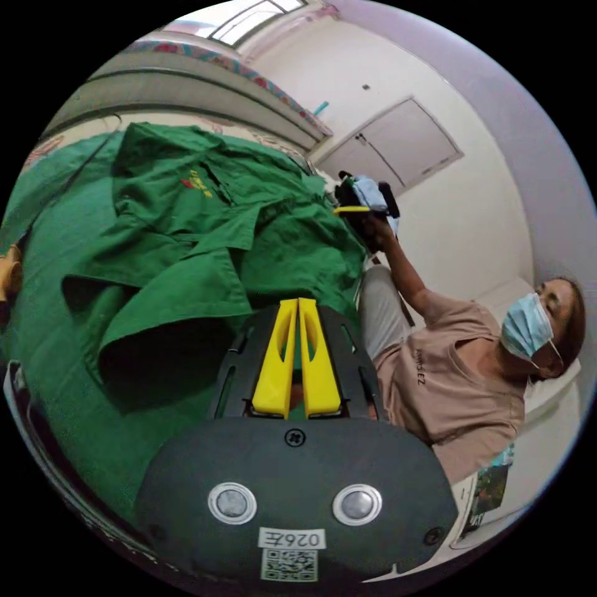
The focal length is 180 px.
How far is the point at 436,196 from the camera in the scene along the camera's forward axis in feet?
5.956

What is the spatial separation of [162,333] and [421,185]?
3140 millimetres

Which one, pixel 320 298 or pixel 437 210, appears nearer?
pixel 320 298

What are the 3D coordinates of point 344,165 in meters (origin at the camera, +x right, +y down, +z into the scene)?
(0.670, -2.133, 2.142)

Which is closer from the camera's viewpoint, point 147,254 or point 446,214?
point 147,254

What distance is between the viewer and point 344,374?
0.241 feet

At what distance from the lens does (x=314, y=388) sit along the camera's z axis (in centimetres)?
6.8

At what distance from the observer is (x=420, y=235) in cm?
212.3

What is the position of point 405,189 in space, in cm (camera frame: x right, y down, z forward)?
(158.3, -173.4, 202.8)

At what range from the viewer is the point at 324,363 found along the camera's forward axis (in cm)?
7.9

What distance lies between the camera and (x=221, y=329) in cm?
20.7

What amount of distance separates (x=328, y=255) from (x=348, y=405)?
0.506 m

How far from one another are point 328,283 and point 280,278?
143mm

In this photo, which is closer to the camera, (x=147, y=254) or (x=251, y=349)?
(x=251, y=349)

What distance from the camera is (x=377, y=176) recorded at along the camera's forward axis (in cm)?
208.9

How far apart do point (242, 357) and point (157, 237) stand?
0.733 ft

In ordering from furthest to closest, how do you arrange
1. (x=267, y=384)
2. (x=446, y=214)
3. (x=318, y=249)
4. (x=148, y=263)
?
(x=446, y=214) → (x=318, y=249) → (x=148, y=263) → (x=267, y=384)

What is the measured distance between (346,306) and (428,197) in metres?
2.772

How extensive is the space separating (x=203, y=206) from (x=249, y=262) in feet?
0.459

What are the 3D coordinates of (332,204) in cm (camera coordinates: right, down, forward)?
(17.8, -56.5, 89.8)

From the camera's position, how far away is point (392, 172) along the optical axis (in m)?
1.968

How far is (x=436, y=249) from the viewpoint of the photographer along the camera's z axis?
2.069m

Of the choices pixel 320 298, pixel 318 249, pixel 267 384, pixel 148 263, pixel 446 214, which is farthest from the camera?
pixel 446 214
